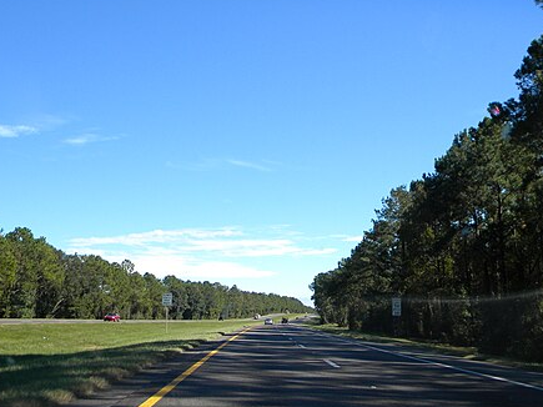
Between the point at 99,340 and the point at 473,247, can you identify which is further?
the point at 473,247

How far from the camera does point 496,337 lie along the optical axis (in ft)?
110

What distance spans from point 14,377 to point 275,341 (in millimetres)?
23089

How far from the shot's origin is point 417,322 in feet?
216

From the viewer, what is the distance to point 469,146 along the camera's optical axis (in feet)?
134

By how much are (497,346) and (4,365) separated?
2771 centimetres

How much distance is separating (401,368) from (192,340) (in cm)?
1621

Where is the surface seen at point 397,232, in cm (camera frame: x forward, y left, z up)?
(6609, -1555, -361)

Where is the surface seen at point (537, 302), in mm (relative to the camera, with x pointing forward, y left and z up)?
(29902, -14863, -5544)

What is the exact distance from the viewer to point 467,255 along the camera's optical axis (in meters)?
52.5

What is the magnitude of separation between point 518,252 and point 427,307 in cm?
1566

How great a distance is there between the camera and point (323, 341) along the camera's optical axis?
34361 mm

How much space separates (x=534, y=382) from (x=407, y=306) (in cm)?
5429

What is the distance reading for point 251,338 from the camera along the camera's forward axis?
116ft

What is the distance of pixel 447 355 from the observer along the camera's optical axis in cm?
2438

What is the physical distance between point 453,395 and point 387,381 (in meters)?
2.31

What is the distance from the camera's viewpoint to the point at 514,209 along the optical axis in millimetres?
41954

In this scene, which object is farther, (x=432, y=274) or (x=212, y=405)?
(x=432, y=274)

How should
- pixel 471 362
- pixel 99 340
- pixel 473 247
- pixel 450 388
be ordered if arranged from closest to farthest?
1. pixel 450 388
2. pixel 471 362
3. pixel 99 340
4. pixel 473 247

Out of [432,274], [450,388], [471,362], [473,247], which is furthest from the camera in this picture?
[432,274]

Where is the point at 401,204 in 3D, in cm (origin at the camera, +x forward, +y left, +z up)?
(7163, -1736, -8)

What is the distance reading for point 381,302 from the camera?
7325 centimetres

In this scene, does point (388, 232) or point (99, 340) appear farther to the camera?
point (388, 232)
